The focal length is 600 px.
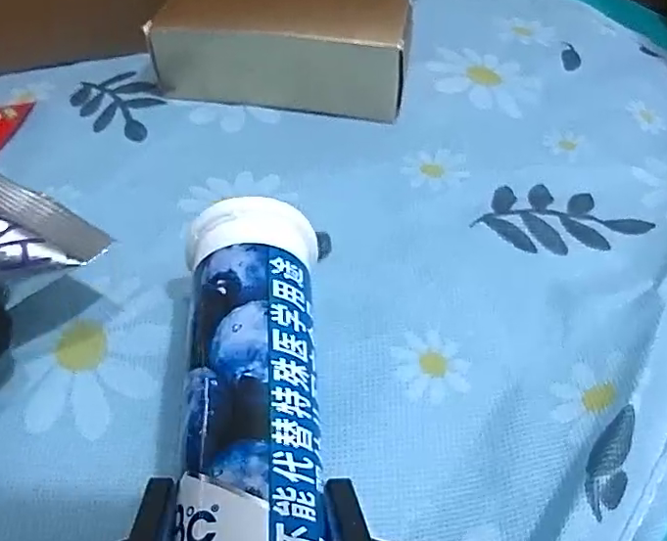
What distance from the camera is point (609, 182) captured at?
213 mm

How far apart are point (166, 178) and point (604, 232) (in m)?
0.154

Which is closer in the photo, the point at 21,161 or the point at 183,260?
the point at 183,260

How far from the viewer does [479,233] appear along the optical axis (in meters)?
0.191

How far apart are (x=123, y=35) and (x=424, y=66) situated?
0.458 feet

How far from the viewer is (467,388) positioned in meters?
0.153

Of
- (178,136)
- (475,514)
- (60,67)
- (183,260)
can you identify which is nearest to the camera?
(475,514)

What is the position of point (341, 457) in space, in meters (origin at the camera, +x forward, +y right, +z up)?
(0.140, 0.002, -0.045)

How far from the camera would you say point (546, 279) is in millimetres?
180

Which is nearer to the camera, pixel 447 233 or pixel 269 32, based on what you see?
pixel 447 233

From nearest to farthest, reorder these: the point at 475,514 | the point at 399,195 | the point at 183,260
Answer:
the point at 475,514 < the point at 183,260 < the point at 399,195

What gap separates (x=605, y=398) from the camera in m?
0.144

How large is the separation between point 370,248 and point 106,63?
173mm

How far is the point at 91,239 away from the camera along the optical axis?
0.141 meters

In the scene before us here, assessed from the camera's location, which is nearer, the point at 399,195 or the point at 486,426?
the point at 486,426

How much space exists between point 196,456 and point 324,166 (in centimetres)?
13.1

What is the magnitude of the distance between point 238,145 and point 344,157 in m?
0.039

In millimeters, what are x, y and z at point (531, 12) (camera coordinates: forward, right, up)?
(307, 115, 147)

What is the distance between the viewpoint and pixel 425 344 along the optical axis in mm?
162

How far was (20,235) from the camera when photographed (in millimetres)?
127

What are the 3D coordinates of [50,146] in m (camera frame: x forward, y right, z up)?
(0.221, -0.112, 0.053)

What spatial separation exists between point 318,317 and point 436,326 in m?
0.033

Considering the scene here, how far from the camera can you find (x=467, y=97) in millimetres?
244
